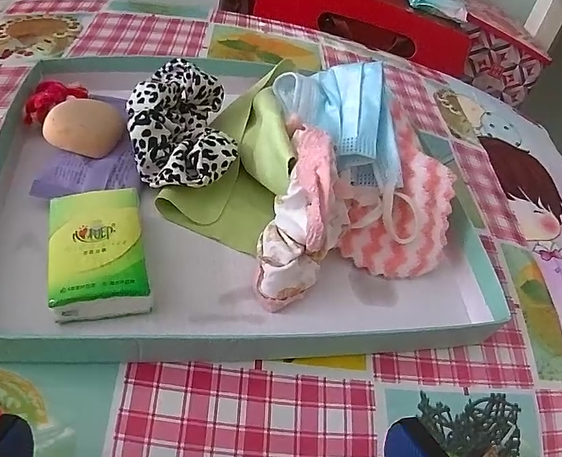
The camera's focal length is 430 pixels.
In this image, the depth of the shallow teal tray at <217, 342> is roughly 171 mm.
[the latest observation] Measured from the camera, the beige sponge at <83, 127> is 224 mm away.
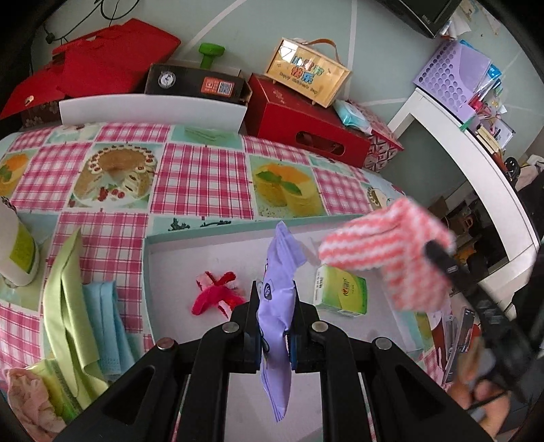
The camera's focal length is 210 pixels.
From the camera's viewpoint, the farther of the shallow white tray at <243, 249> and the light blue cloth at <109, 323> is the shallow white tray.
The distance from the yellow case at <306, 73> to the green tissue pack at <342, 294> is 524 mm.
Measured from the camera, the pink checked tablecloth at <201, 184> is 246 mm away.
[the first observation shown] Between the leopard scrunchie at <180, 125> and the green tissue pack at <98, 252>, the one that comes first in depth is the green tissue pack.
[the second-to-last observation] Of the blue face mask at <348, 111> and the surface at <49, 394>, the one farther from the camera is the blue face mask at <348, 111>.
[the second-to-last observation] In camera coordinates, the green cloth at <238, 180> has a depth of 264 mm.
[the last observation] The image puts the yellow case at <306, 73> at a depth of 418 mm.
